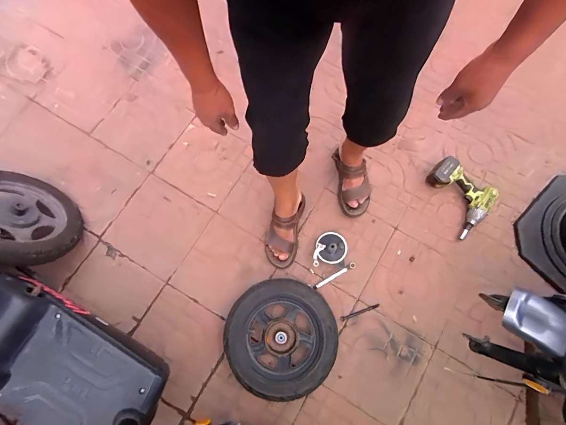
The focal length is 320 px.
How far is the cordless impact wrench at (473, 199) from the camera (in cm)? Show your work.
Opposite edges: (431, 170), (482, 220)
Actual span across the line of sight ≈ 25.7 cm
Apparent span = sqrt((482 - 431)^2 + (220 - 170)^2) = 71 px
Depth = focal length * actual span / apparent span = 320 * 25.7 / 71 = 115.8 cm
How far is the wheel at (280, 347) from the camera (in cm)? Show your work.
Opposite edges: (280, 278), (280, 401)
Actual span across the line of sight ≈ 39.2 cm
Apparent span = 401 - 278 = 123 px
Depth = focal length * actual span / apparent span = 320 * 39.2 / 123 = 102.0 cm
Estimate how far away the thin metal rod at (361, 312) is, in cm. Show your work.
Opposite edges: (340, 319), (379, 304)
Actual span across the line of sight ≈ 14.3 cm
Apparent span = sqrt((379 - 340)^2 + (319 - 304)^2) = 42 px
Depth = focal length * actual span / apparent span = 320 * 14.3 / 42 = 109.0 cm
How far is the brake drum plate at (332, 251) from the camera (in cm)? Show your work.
Opposite edges: (314, 248), (347, 248)
Actual span across the line of sight ≈ 11.6 cm
Apparent span = 347 - 314 = 33 px
Depth = focal length * actual span / apparent span = 320 * 11.6 / 33 = 112.5 cm
